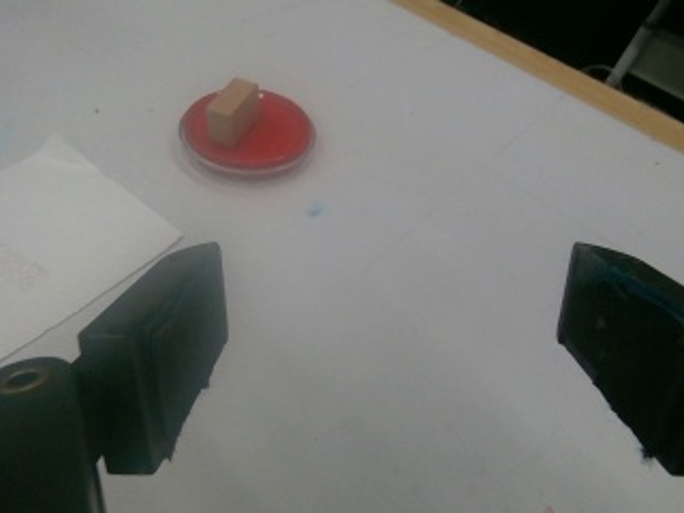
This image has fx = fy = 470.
Determine whether the small tan block near (231, 110) is wider than 0.014 m. Write 1 for yes and 0 for no.
1
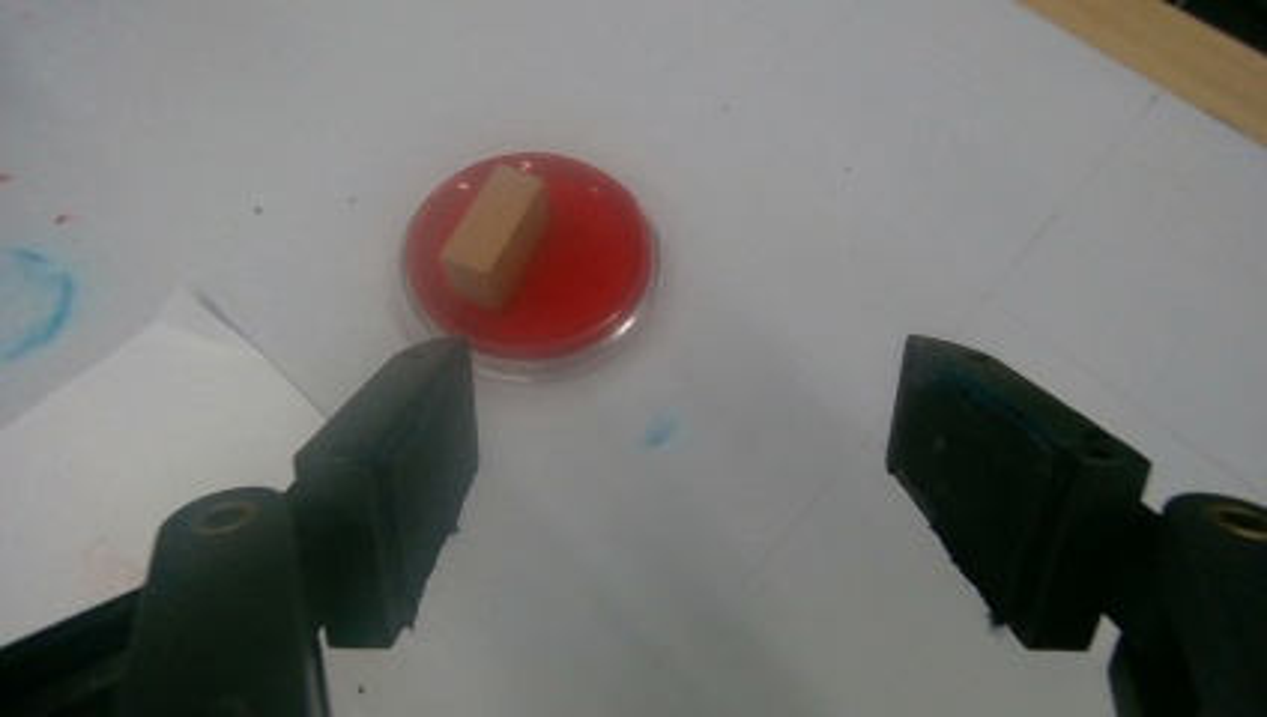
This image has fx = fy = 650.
Determine whether the round red dish near (575, 309) is wider than 0.15 m. Write 1 for yes and 0 for no.
0
